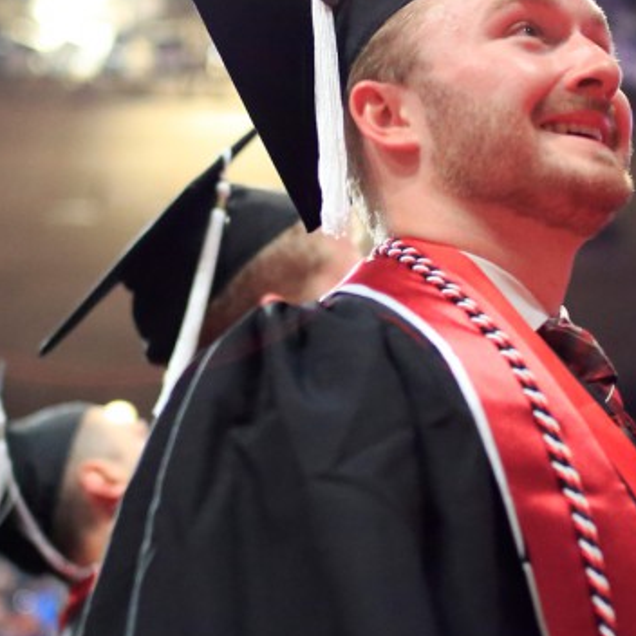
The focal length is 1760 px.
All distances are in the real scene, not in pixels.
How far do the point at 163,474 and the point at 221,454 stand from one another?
5 cm

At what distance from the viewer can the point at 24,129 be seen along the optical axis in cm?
1081

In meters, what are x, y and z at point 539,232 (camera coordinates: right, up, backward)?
(0.21, 0.08, -1.69)

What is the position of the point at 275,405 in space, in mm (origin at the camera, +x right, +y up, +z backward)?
(-35, -72, -1439)

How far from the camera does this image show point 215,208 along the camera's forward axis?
2.41 meters

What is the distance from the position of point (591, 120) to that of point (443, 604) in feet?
1.84

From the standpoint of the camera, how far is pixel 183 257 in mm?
2538

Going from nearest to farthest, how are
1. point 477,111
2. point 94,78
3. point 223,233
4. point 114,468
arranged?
point 477,111 → point 223,233 → point 114,468 → point 94,78

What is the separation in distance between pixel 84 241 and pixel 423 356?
10.4 m

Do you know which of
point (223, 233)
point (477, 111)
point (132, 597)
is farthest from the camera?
point (223, 233)

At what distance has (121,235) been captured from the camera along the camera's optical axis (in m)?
11.8

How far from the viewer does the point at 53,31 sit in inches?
393

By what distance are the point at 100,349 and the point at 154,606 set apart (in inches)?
450

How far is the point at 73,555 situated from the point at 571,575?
74.3 inches

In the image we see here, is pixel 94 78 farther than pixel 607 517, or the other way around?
pixel 94 78

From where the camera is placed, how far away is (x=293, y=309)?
1.55 meters

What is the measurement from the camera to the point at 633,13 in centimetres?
1047

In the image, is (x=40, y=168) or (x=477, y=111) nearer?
(x=477, y=111)

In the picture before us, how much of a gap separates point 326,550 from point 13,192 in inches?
401

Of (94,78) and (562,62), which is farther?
(94,78)

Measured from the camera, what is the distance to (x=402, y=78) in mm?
1761

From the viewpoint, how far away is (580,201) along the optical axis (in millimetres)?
1668

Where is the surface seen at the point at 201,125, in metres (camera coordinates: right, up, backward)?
(-0.71, 1.17, -10.74)
